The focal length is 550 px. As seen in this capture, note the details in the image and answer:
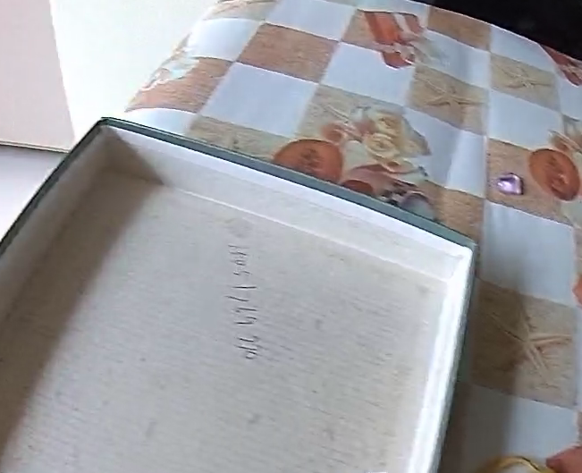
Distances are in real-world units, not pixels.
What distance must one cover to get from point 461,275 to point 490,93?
22.0cm

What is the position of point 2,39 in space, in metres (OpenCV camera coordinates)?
(-0.496, -0.357, 0.815)

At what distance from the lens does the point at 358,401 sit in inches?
9.32

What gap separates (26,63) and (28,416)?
0.821 m

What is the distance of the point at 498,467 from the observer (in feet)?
0.733

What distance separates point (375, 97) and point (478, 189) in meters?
0.101

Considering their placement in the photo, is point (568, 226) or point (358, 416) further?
point (568, 226)

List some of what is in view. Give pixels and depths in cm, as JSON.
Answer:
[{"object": "white tray", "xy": [143, 384], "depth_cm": 22.9}, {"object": "tablecloth", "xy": [534, 98], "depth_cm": 41.6}]

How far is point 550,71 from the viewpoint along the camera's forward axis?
0.453m

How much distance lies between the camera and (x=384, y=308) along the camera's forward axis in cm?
26.8

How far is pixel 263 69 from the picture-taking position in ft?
1.278

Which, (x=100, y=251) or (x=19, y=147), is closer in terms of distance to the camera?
(x=100, y=251)

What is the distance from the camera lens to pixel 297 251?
0.283 metres

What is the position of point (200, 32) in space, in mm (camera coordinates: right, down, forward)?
(-75, -166, 422)

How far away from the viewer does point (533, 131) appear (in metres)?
0.386

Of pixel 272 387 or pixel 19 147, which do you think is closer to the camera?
pixel 272 387

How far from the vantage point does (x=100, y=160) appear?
29.3cm

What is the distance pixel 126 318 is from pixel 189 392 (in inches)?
1.91
